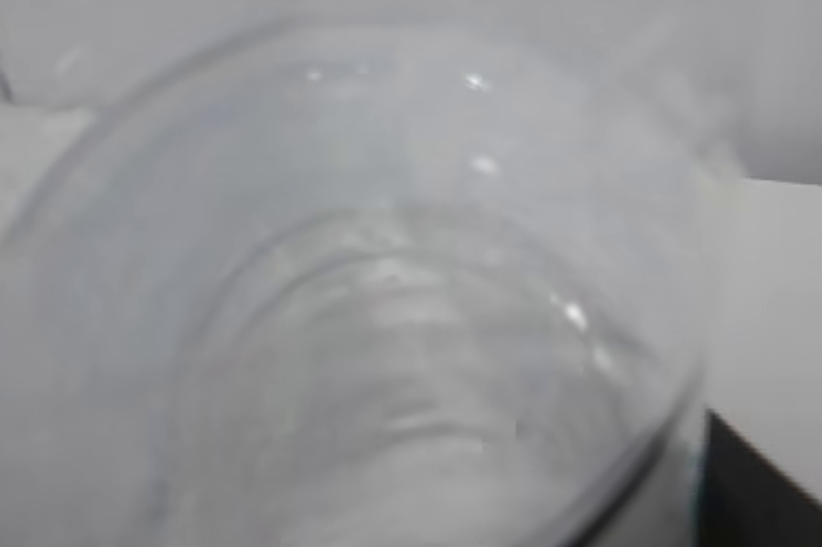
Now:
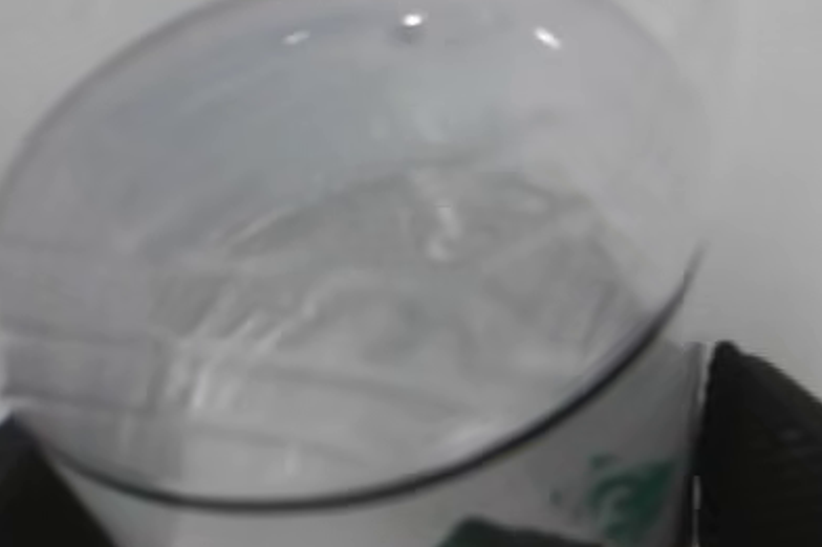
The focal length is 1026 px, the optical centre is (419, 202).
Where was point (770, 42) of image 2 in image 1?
[741, 314]
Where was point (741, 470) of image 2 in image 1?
on the gripper
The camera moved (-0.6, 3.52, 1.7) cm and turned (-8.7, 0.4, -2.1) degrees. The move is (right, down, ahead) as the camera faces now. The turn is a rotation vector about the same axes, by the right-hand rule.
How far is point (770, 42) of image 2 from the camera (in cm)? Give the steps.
In image 1: (741, 314)
Lens distortion: small
Corrected for the turn = (741, 314) rotated by (8.7, -0.4, 2.1) degrees = (730, 169)
Disparity in y = 169 - 42 = 127 px
Pixels from centre = 169 - 202 = -33 px
Depth = (focal length * move down - pixels from centre * move ahead) / disparity = (1026 * 3.52 - (-33) * 1.7) / 127 = (3611.52 - (-56.1)) / 127 = 3667.62 / 127 = 28.9 cm
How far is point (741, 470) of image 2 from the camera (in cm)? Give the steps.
In image 1: it moves with the camera, so can't triangulate
Estimated depth ~ 10.4 cm
